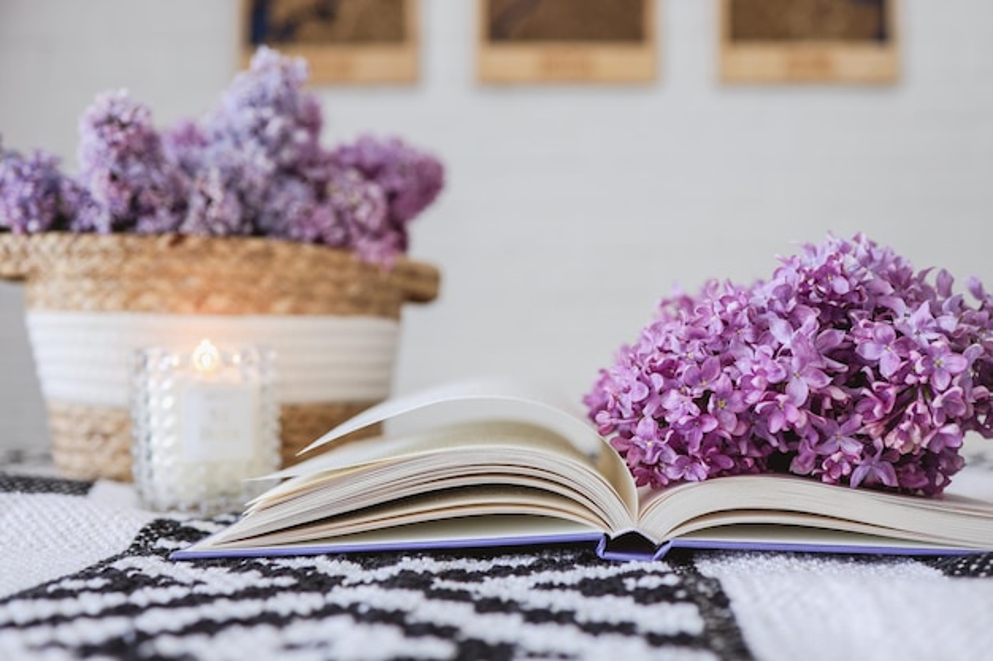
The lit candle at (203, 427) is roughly 73 mm across.
